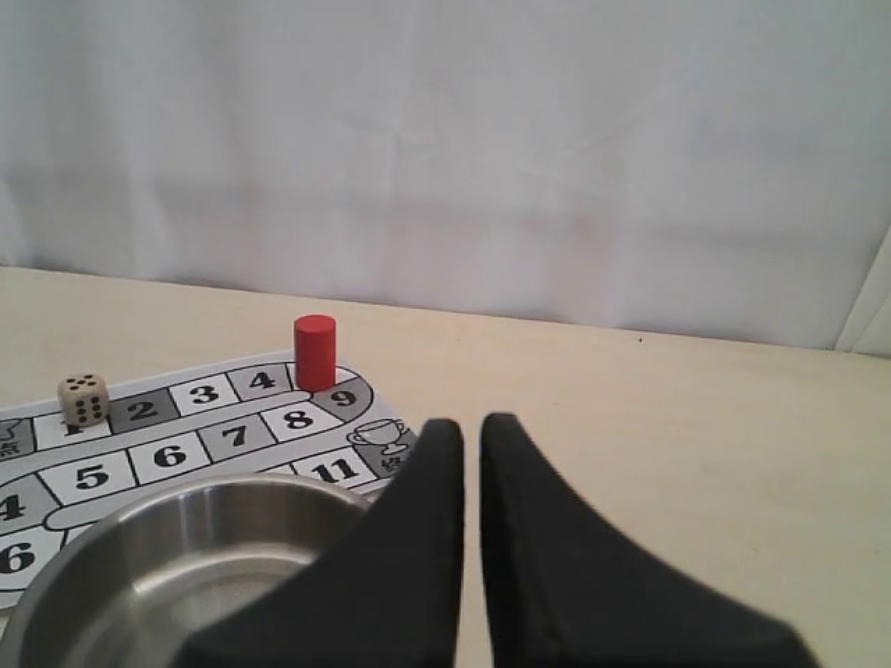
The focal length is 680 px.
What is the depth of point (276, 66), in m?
0.642
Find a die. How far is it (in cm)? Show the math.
Location: (84, 401)
Endpoints: (76, 376), (92, 425)
Size in pixels = √((92 - 76)² + (425 - 376)²) = 52 px
True size ≈ 3.7 cm
Depth = focal length × true size / size in pixels = 680 × 3.7 / 52 = 48.4 cm
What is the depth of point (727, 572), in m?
0.411
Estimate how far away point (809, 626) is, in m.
0.378
